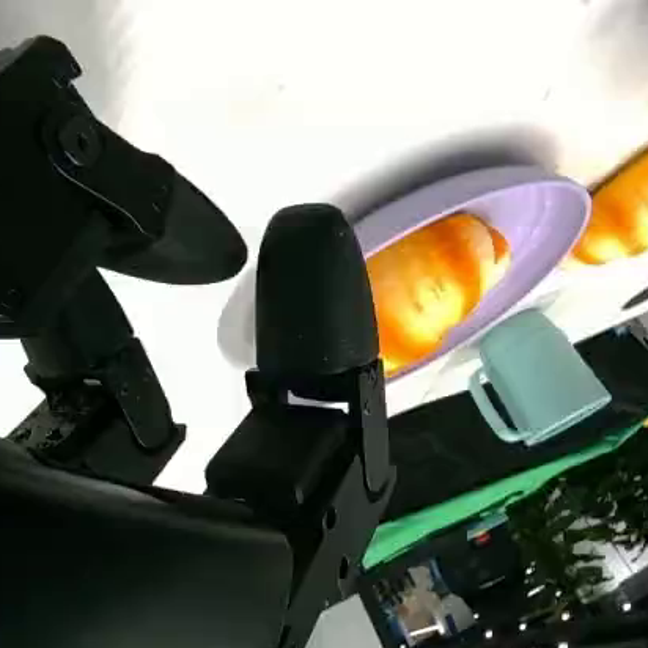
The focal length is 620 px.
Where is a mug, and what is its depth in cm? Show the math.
Pixel: (546, 386)
Endpoints: (482, 416), (574, 347)
Size in pixels = sqrt((574 - 482)**2 + (416 - 347)**2) = 115 px
Actual size ~ 9.8 cm
Depth = focal length * actual size / size in pixels = 620 * 9.8 / 115 = 52.8 cm
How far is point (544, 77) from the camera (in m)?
0.240
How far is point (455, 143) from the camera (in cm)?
25.2
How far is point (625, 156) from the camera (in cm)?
33.8
